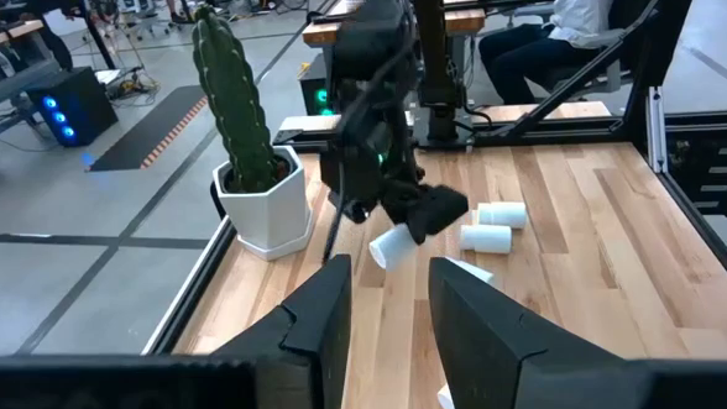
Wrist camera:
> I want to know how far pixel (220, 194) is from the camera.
about 0.57 m
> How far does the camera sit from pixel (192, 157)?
about 2.78 m
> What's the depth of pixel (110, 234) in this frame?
about 2.19 m
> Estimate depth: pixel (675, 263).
about 0.54 m
